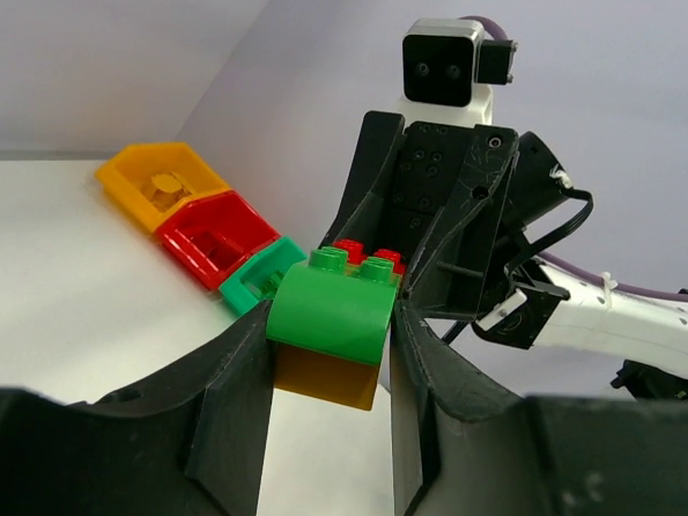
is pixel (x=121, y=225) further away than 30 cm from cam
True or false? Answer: True.
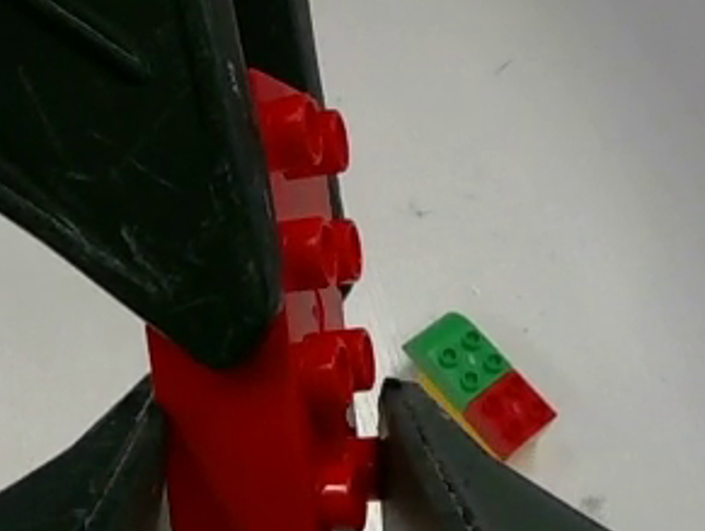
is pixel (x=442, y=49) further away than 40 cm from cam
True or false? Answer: True.
